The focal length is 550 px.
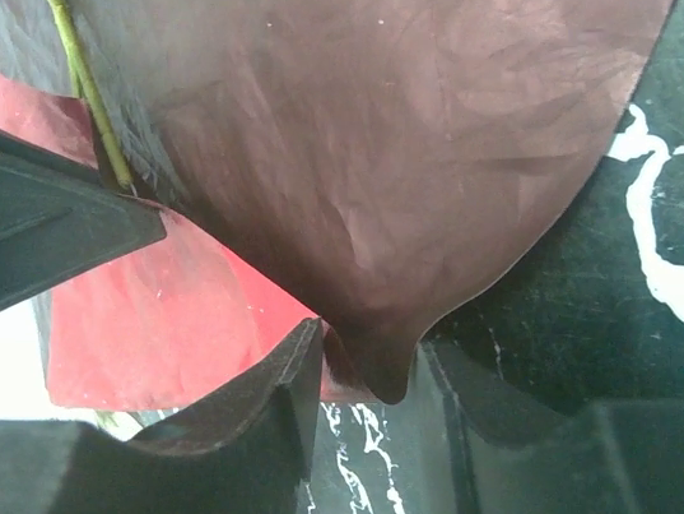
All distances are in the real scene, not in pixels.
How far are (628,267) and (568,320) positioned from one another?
1.9 centimetres

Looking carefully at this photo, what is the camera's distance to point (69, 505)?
34 millimetres

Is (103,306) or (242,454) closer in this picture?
(242,454)

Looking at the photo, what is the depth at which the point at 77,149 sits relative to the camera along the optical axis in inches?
10.51

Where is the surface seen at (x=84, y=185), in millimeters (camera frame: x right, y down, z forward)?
(-96, -27, 210)

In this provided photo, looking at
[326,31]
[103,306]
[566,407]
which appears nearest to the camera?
[566,407]

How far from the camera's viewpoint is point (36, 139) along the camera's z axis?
281mm

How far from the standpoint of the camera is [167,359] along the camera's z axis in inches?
11.39

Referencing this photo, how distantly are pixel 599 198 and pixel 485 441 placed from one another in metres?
0.06

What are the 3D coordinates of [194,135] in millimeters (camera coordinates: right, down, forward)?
(-59, -49, 225)

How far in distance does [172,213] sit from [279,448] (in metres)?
0.17

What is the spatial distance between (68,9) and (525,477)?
340 millimetres

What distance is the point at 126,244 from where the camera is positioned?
0.22 m

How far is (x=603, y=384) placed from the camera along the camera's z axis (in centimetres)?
11.4

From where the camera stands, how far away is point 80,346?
1.203ft

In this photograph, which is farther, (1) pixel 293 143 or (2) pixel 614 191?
(1) pixel 293 143

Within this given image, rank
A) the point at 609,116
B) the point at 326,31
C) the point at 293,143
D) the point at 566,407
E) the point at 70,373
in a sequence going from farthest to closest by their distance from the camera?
the point at 70,373, the point at 293,143, the point at 326,31, the point at 566,407, the point at 609,116

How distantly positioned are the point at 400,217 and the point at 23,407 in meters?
0.75

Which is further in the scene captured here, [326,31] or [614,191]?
[326,31]

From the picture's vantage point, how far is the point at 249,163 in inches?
7.76

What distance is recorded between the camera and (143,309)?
11.72 inches

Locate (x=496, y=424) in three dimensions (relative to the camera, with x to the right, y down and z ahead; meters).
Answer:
(0.021, 0.023, 0.074)

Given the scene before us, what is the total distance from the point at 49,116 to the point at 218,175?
0.12 m
